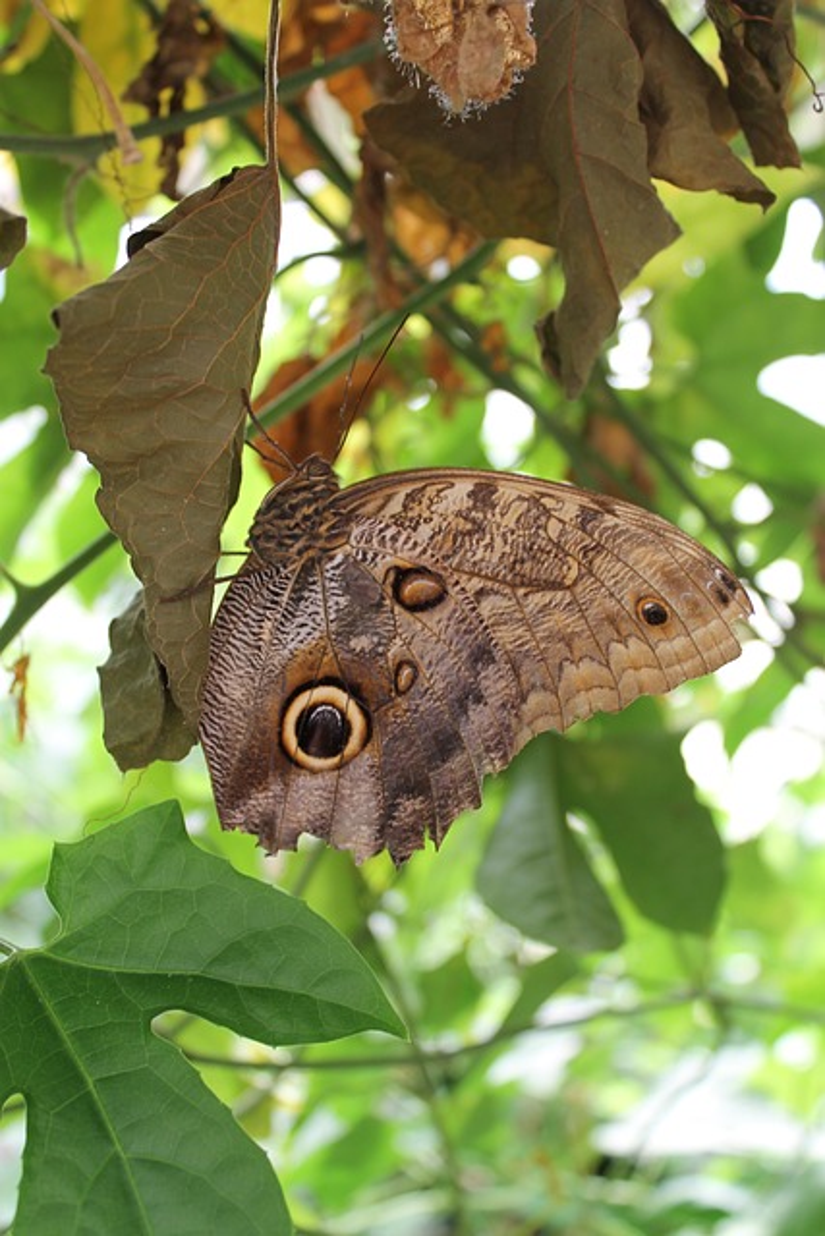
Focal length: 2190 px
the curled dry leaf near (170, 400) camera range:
13.3 in.
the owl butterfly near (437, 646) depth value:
14.9 in.
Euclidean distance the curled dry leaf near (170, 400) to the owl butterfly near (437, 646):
2.7 in.
